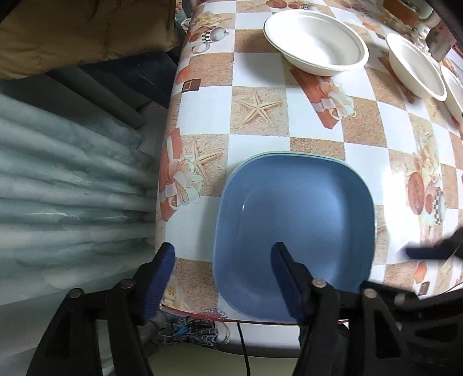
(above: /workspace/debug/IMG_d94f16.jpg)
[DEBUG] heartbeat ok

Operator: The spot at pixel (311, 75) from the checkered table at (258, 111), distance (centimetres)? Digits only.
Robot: 9.3
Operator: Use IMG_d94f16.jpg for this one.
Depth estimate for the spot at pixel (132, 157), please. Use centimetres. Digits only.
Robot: 68.7
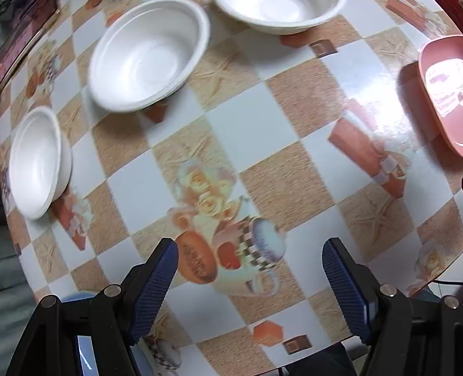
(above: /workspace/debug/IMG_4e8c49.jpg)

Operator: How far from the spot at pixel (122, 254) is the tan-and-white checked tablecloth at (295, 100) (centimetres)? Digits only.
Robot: 23.8
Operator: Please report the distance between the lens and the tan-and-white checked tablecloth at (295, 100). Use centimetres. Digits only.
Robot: 21.3
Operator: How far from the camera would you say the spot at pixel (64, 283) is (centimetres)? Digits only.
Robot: 25.5
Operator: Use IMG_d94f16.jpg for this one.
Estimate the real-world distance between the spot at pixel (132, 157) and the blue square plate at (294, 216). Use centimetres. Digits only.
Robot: 70.8
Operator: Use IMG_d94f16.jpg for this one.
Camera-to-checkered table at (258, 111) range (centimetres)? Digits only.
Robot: 19.8
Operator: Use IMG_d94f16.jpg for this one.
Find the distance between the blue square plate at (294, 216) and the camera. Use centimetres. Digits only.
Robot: 17.0
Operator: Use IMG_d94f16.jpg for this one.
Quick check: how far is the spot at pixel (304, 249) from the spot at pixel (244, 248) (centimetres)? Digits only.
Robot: 5.8
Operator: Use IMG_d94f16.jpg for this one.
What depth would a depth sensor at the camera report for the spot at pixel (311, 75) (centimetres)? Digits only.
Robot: 19.4
